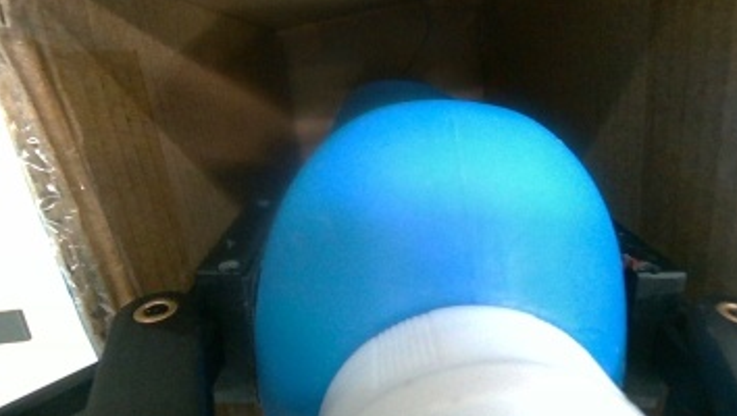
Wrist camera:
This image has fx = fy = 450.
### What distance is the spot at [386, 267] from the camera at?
It's roughly 0.070 meters from the lens.

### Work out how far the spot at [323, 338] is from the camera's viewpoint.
Close to 0.072 meters.

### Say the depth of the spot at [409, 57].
That's 0.207 meters.

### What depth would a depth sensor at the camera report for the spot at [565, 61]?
The depth is 0.119 meters.

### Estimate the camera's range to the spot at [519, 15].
0.149 meters from the camera.

